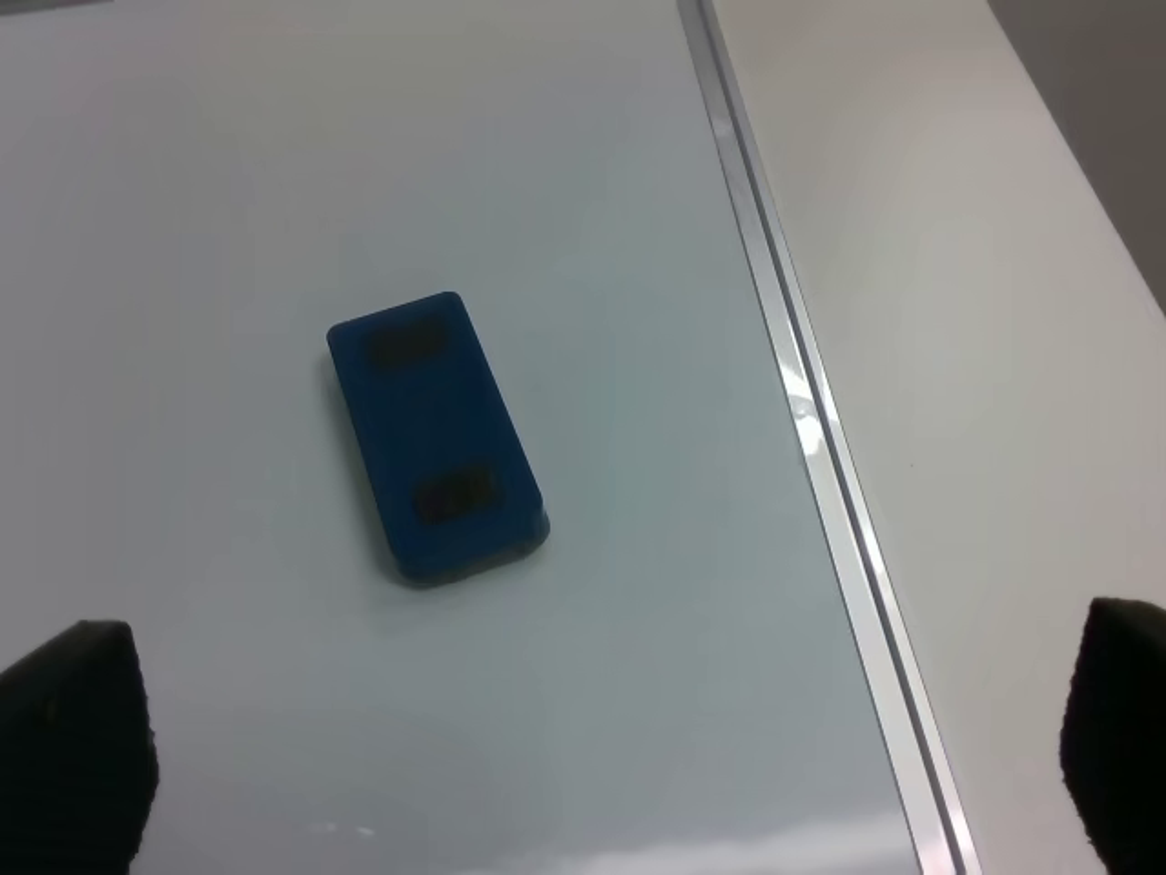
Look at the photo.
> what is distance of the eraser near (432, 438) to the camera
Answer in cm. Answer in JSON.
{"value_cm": 39.8}
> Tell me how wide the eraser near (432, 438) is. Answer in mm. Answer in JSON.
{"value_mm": 55}
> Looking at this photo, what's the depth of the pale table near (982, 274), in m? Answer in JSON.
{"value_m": 0.466}
